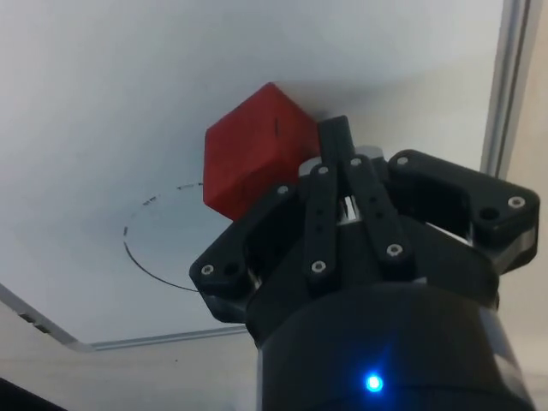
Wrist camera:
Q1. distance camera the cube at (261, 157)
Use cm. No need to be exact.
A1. 24 centimetres.

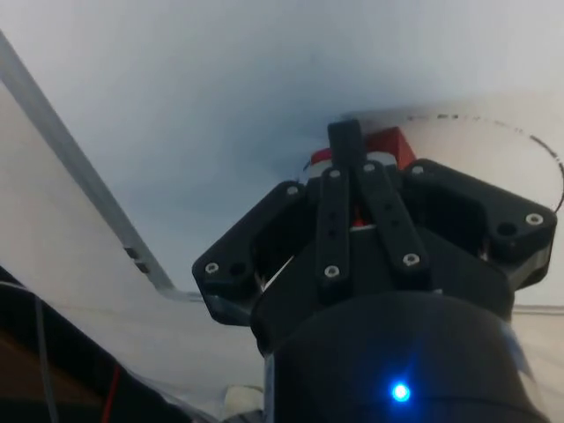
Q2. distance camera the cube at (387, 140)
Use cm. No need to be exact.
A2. 26 centimetres.

